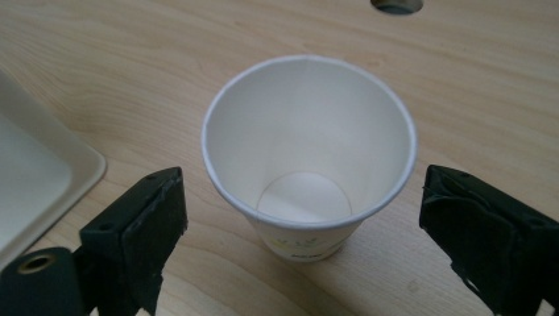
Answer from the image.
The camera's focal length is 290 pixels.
**Question:** Tell me: pixel (473, 196) or the single white paper cup seen at (310, 158), which is nearer the camera?
Options: the single white paper cup seen at (310, 158) | pixel (473, 196)
**Answer:** pixel (473, 196)

**Question:** Tell me: pixel (450, 127) or pixel (249, 113), which is nearer the camera?
Options: pixel (249, 113) | pixel (450, 127)
**Answer:** pixel (249, 113)

**Question:** Tell me: pixel (177, 173) or pixel (58, 49), which is nearer the camera?
Options: pixel (177, 173) | pixel (58, 49)
**Answer:** pixel (177, 173)

**Question:** Tell me: pixel (463, 78) or pixel (29, 166), which is nearer the camera?
Options: pixel (29, 166) | pixel (463, 78)
**Answer:** pixel (29, 166)

**Question:** How far is it from the single white paper cup seen at (310, 158) over to pixel (473, 196)?
Options: 19 centimeters | 5 centimeters | 9 centimeters
**Answer:** 9 centimeters

